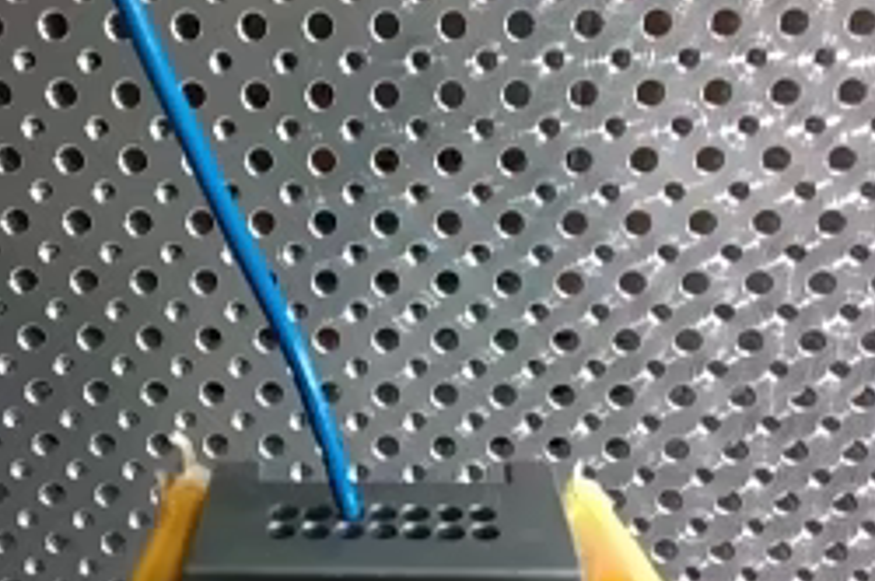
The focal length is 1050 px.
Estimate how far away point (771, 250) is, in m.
0.338
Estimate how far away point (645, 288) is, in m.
0.345
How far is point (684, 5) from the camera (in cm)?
31.2
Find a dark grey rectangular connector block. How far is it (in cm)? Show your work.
Pixel: (453, 554)
Edges: (194, 544), (572, 544)
Size in pixels = 572 - 194 = 378 px
Physical size ~ 3.9 cm
Distance from the camera = focal length * physical size / size in pixels = 1050 * 3.9 / 378 = 10.8 cm
